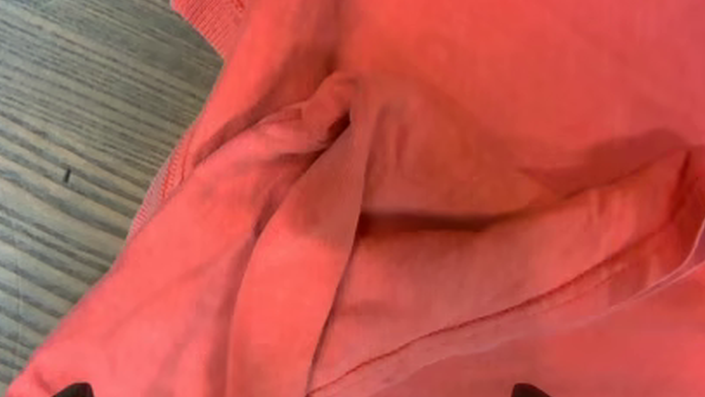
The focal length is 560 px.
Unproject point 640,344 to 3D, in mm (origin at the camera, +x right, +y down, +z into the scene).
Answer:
(105, 54, 213)

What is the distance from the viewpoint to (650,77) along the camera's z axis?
0.638ft

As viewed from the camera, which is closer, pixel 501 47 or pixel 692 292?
pixel 501 47

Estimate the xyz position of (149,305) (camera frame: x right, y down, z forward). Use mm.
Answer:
(-65, 34, 174)

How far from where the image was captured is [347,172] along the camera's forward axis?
0.174 m

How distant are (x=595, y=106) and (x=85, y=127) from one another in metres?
0.163

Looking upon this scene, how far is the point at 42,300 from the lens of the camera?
175 millimetres

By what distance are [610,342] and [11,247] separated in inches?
8.22

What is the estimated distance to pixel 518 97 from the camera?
187mm

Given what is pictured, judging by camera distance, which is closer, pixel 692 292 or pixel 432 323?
pixel 432 323

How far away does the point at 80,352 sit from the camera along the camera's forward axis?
0.568 feet

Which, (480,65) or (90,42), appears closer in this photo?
(90,42)

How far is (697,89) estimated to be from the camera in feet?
0.652

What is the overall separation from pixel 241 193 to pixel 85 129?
0.051m

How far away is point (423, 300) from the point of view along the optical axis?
0.184 m

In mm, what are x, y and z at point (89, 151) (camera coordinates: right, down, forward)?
(-81, -14, 167)

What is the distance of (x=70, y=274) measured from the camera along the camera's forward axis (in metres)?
0.175

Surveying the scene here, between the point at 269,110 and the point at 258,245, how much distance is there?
42 mm

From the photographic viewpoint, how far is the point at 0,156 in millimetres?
162

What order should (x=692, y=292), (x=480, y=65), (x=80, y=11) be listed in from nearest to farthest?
(x=80, y=11), (x=480, y=65), (x=692, y=292)

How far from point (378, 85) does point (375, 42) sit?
1.3cm

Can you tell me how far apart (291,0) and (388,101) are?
4.2 cm

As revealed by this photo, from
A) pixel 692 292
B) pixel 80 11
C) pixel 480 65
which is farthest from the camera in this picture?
pixel 692 292
